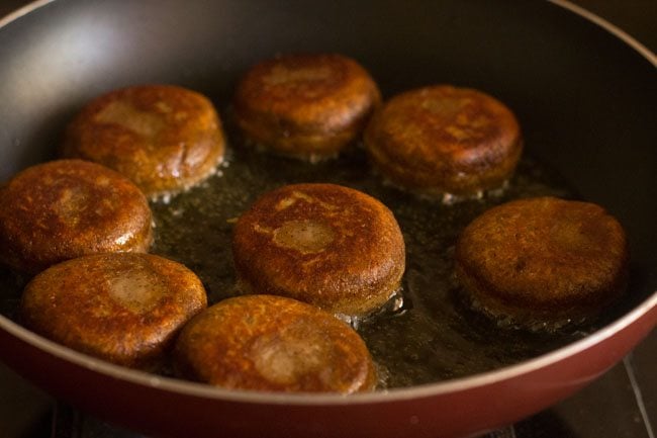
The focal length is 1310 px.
- Okay, and how long is the round patty at (274, 348)? Use millimeters. Answer in JSON.
- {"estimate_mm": 57}
